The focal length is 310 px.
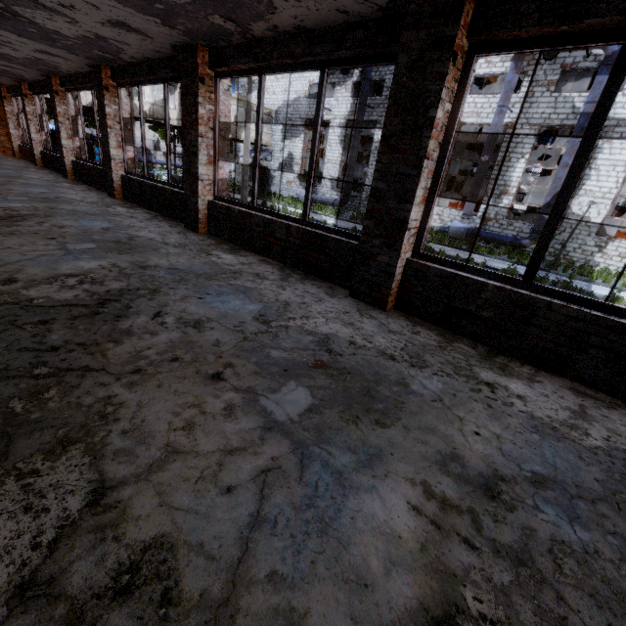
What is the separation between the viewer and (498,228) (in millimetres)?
19891

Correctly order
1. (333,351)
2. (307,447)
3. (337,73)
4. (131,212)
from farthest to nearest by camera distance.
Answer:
(337,73), (131,212), (333,351), (307,447)

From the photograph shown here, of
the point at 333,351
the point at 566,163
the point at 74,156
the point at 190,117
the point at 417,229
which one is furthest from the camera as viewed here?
the point at 566,163

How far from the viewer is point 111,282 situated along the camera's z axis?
3705 mm

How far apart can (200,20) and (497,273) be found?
5.19m

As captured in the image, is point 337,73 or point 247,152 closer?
point 247,152

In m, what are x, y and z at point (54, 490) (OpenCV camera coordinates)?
(-1.21, 0.83, 1.46)

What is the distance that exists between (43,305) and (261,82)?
14.7ft

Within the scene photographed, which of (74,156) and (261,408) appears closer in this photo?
(261,408)

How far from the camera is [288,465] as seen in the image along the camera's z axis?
5.78ft

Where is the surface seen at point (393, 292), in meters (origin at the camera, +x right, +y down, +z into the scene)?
(1.05, -0.26, 4.06)

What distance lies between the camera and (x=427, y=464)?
6.27ft

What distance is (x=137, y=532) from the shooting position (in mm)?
1349

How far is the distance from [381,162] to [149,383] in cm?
334

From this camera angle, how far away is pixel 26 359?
2.26 meters

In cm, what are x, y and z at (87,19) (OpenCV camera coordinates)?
(-358, -466, 496)

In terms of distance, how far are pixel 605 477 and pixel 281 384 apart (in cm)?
222

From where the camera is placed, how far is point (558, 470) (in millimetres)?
2010

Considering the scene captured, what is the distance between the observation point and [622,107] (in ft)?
50.4

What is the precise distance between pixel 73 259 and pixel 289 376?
3661 millimetres

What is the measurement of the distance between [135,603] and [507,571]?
1554 millimetres

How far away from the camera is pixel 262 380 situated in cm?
242

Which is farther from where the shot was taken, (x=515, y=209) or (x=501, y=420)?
(x=515, y=209)
